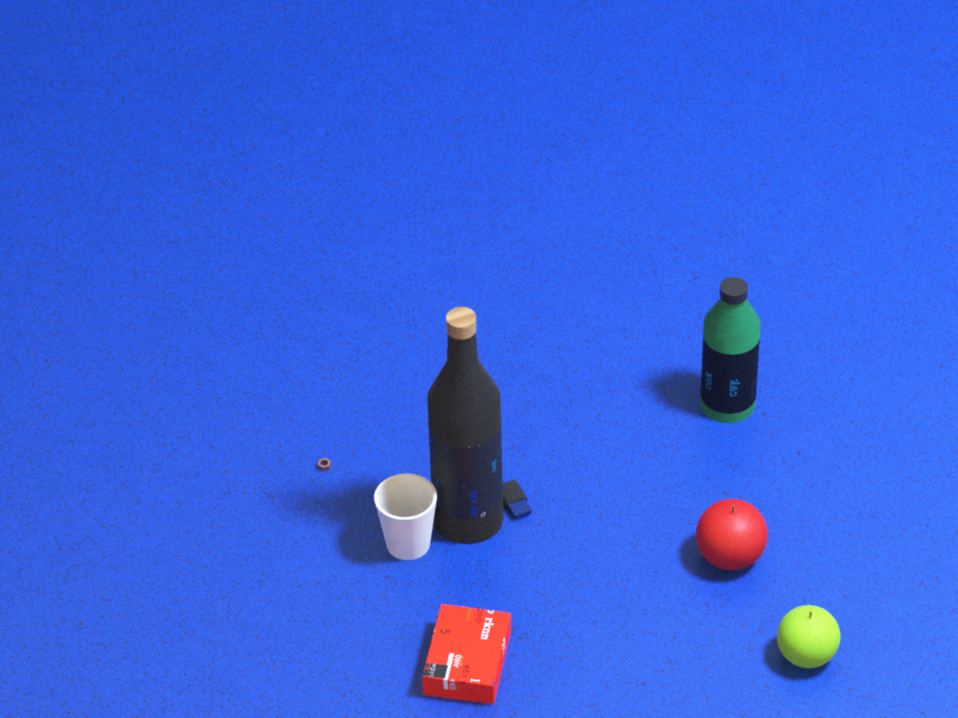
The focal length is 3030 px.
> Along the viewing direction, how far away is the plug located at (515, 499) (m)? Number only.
3.26
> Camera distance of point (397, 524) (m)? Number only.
3.17
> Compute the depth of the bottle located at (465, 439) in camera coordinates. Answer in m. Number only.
3.12
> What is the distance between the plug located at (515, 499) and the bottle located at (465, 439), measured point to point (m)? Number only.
0.17
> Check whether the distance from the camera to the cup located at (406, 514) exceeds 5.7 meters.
No.
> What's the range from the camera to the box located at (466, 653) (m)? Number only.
3.09
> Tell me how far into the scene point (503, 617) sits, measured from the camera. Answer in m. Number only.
3.12
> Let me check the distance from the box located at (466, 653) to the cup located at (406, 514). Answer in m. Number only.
0.21
